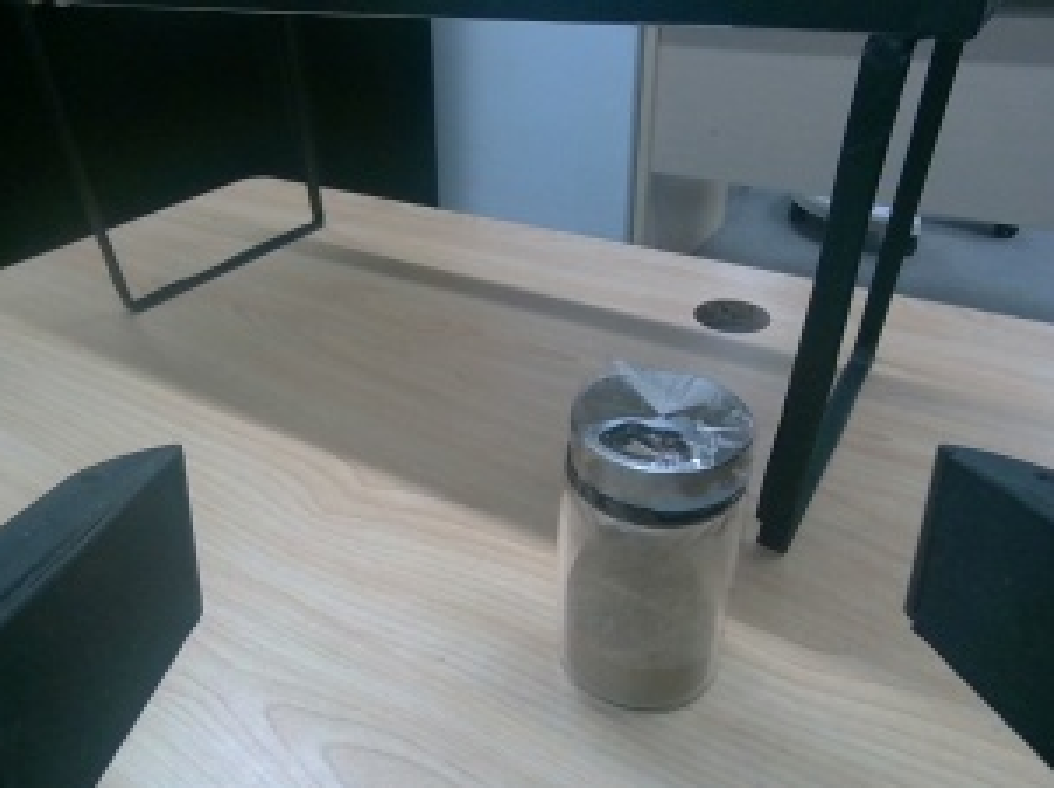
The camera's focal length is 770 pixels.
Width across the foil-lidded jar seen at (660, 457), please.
~61 mm
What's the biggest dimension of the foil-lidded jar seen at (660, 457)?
~126 mm
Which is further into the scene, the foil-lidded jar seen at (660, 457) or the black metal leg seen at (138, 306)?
the black metal leg
